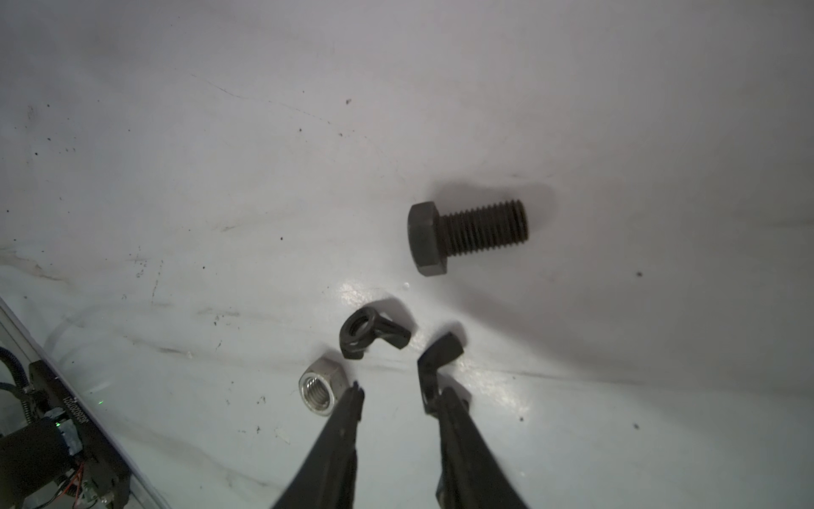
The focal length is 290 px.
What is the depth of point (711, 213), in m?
0.085
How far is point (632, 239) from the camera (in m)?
0.094
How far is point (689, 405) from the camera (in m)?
0.095
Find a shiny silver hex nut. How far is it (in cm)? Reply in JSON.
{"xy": [323, 380], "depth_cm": 14.4}
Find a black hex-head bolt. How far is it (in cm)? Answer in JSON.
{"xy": [490, 227], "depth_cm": 9.6}
